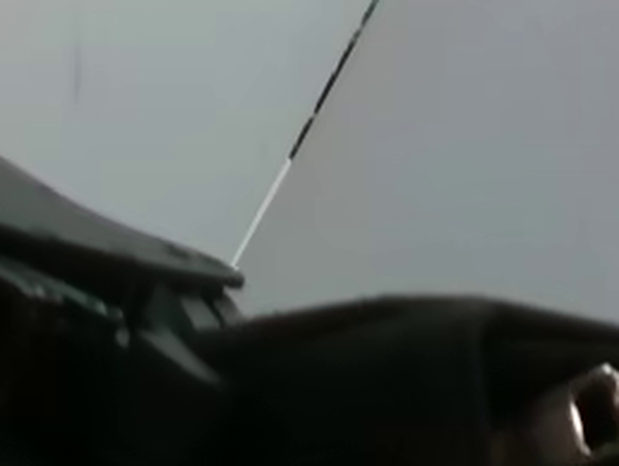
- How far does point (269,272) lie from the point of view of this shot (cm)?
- Looks like 93.1 cm.
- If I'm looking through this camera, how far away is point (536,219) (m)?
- About 0.812 m from the camera.
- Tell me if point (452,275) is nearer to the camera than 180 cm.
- Yes.
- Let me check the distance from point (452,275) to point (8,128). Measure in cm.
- Roughly 27.5 cm.
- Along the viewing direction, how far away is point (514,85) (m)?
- The depth is 0.879 m.
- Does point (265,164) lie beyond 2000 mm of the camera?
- No.
